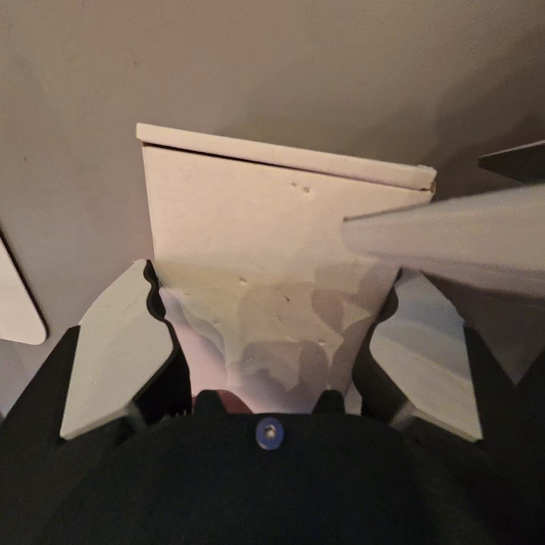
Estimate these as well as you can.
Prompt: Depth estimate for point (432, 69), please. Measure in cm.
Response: 10.4 centimetres or so.

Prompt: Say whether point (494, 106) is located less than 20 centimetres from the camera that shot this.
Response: Yes

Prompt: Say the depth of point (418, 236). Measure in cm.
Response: About 3.7 centimetres from the camera.

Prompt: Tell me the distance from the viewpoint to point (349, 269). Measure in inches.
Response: The depth is 3.5 inches.

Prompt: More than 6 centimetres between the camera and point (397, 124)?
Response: Yes

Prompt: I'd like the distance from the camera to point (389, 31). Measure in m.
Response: It's 0.101 metres away.

